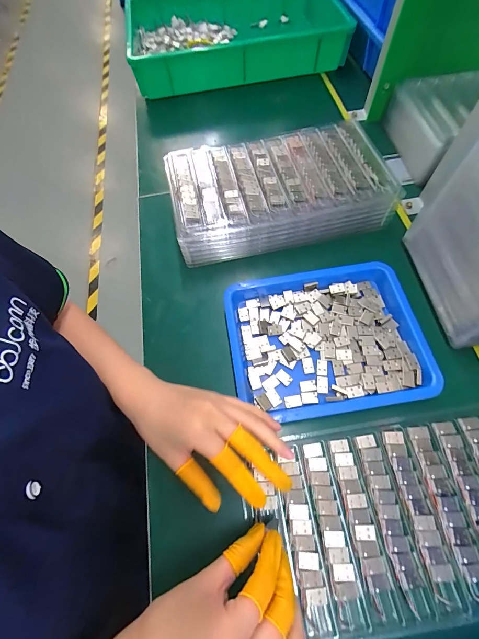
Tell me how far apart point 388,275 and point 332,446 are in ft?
0.72

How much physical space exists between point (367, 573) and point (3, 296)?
0.38 m

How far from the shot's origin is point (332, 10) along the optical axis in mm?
593

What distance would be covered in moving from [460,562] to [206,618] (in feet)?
0.75

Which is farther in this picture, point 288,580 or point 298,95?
point 298,95

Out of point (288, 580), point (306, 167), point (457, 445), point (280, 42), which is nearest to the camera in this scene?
point (288, 580)

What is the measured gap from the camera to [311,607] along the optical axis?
0.25 m

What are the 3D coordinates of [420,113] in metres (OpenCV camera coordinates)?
(0.309, -0.350, 0.503)

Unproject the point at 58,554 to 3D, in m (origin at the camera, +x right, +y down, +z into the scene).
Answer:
(-0.118, 0.153, 0.193)

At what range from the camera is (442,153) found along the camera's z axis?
0.41 metres

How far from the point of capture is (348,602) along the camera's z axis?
25.3 centimetres

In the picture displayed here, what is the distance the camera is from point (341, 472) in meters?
0.29

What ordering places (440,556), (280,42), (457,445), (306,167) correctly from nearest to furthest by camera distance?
(440,556) → (457,445) → (306,167) → (280,42)

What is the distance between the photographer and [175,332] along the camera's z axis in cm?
37.3

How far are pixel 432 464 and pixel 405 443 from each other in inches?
1.17

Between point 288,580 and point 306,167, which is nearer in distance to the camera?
point 288,580

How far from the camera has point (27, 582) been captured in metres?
0.17

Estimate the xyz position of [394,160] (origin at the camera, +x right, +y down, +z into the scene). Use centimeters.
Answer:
(25.4, -26.0, 48.3)

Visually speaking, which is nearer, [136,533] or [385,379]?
[136,533]

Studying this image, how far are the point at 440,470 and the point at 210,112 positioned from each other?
0.71 m

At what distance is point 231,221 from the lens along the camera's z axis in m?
0.38

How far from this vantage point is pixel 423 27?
1.684ft

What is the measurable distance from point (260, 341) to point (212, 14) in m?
0.80
